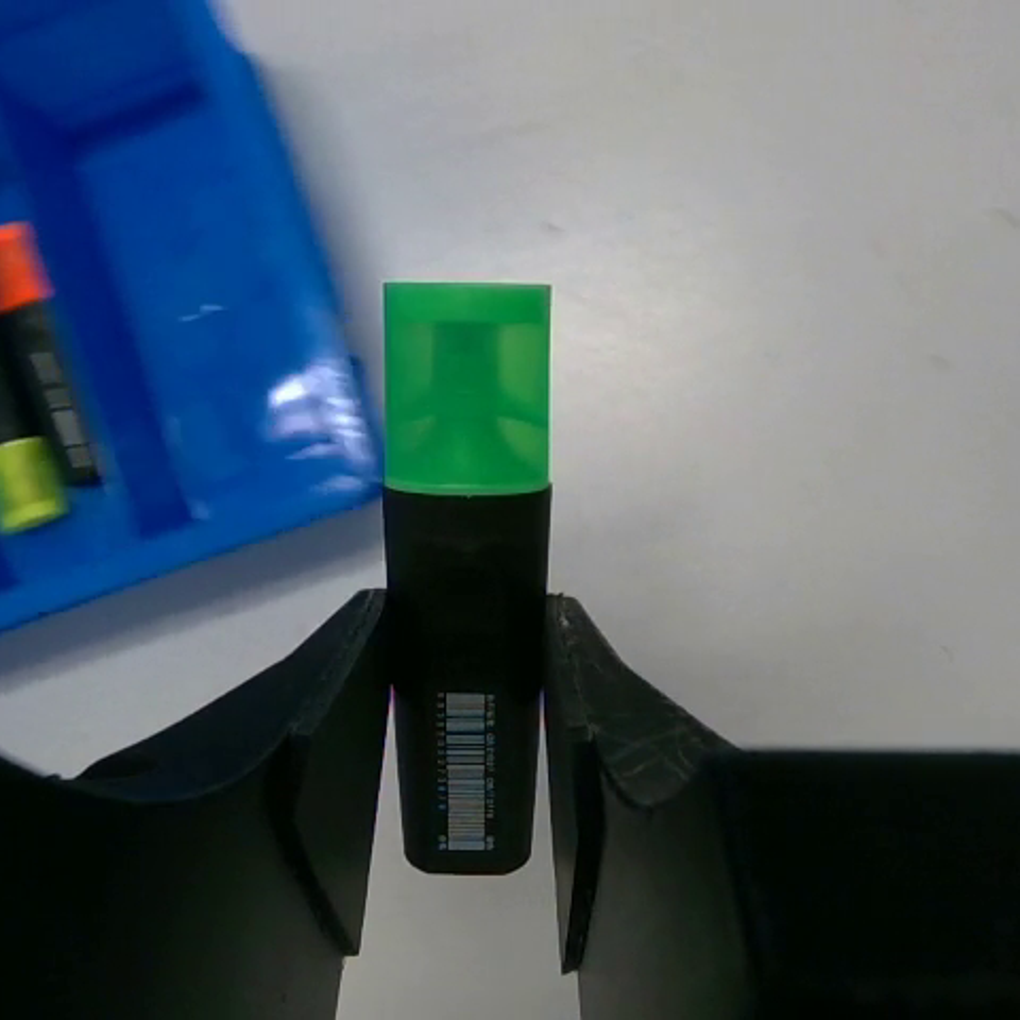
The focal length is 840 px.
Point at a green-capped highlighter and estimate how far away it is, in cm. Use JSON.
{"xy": [468, 345], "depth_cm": 12.6}
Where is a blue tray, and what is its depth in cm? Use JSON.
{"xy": [105, 122], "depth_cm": 33.4}
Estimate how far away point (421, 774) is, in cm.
14.5
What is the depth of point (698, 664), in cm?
33.5
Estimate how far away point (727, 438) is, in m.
0.33
